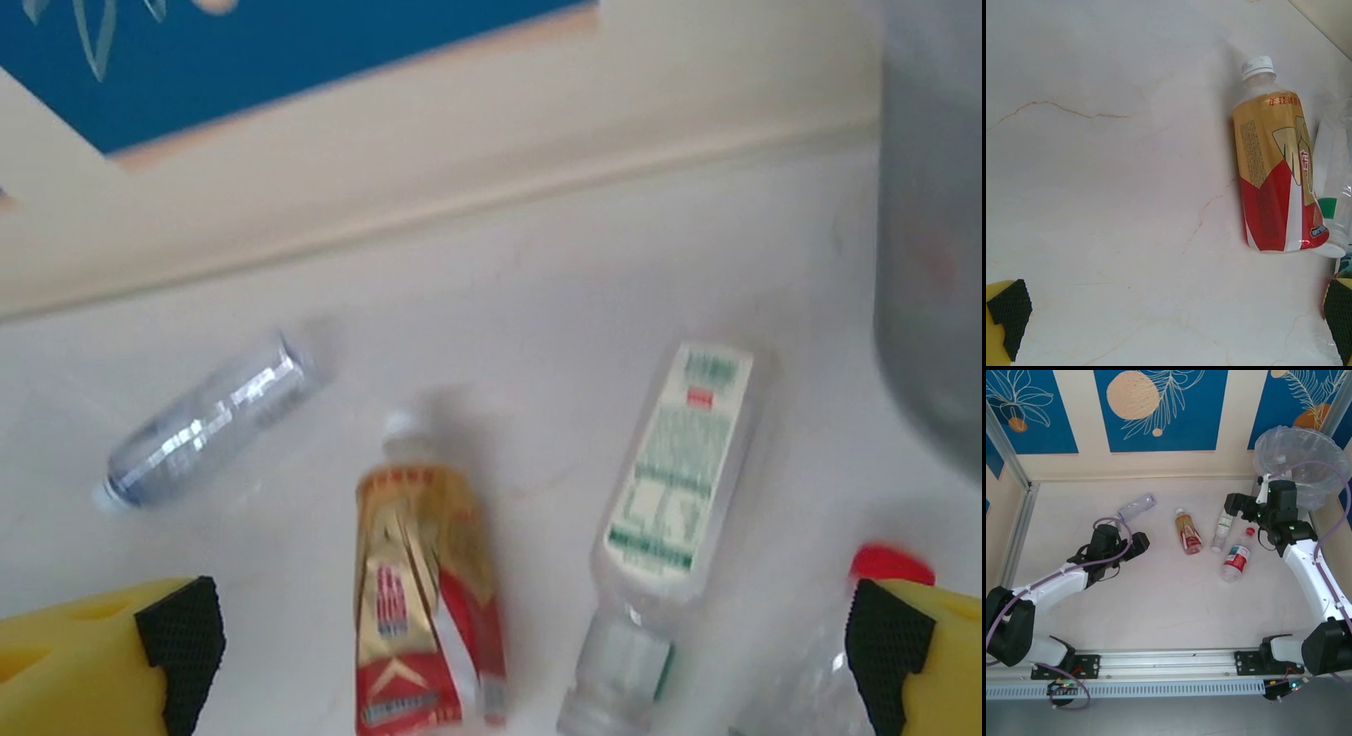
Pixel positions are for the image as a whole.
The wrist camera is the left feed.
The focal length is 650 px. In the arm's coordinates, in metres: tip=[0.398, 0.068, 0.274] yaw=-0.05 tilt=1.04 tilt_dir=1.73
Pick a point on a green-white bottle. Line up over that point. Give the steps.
Green-white bottle: pixel (673, 480)
Spot straight below the gripper: (715, 722)
Offset right in the image ≈ 0.000 m
Offset up in the image ≈ 0.096 m
Image right, in the arm's axes = (cos(yaw), sin(yaw)) = (cos(-0.05), sin(-0.05)) = (0.999, -0.050)
Image up, in the arm's axes = (-sin(yaw), cos(yaw)) = (0.050, 0.999)
Move = offset right · image right + offset up · image up = 0.000 · (0.999, -0.050) + 0.096 · (0.050, 0.999) = (0.005, 0.096) m
New position = tip + move = (0.398, 0.068) + (0.005, 0.096) = (0.403, 0.164) m
Length of the move = √(0.005² + 0.096²) = 0.096 m
Lined up before the move (within 0.02 m)? 0.096 ≥ 0.02, so no
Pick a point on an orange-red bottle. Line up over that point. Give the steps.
Orange-red bottle: pixel (421, 604)
Spot straight below the gripper: (715, 722)
Offset right in the image ≈ -0.129 m
Offset up in the image ≈ 0.051 m
Image right, in the arm's axes = (cos(yaw), sin(yaw)) = (cos(-0.05), sin(-0.05)) = (0.999, -0.050)
Image up, in the arm's axes = (-sin(yaw), cos(yaw)) = (0.050, 0.999)
Move = offset right · image right + offset up · image up = -0.129 · (0.999, -0.050) + 0.051 · (0.050, 0.999) = (-0.126, 0.057) m
New position = tip + move = (0.398, 0.068) + (-0.126, 0.057) = (0.272, 0.125) m
Length of the move = √((-0.126)² + 0.057²) = 0.138 m
Lined up before the move (within 0.02 m)? 0.138 ≥ 0.02, so no
